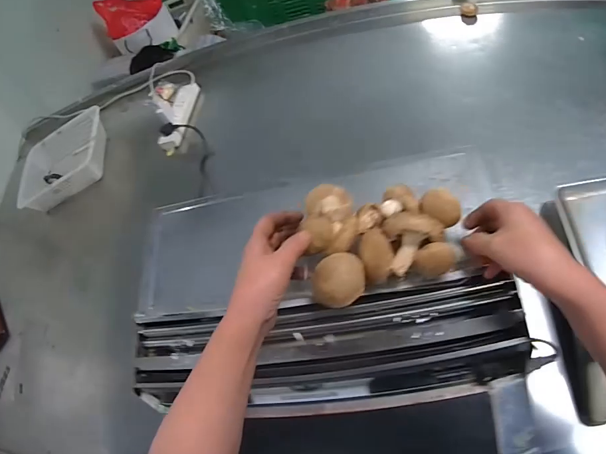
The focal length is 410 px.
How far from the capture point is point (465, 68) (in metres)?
0.834

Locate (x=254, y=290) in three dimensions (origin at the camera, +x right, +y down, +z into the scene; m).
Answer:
(-0.044, 0.056, 0.361)

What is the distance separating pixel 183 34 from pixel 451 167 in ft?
5.452

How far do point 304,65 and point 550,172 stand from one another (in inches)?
24.69

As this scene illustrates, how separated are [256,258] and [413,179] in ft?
0.776

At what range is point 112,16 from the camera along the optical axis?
1483 millimetres

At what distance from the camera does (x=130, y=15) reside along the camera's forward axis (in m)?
1.508

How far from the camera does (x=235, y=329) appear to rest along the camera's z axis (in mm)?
350

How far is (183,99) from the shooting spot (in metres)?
0.970

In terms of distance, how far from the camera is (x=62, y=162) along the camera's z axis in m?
1.045

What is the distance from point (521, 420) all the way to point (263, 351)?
30.5 cm

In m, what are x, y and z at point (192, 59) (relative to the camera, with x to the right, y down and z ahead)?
(-0.332, -0.472, 1.072)

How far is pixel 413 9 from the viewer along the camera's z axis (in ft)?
3.093

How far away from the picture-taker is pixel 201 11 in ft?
6.057

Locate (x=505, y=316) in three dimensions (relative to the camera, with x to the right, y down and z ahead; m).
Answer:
(0.210, 0.096, 0.384)

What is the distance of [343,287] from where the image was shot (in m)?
0.393
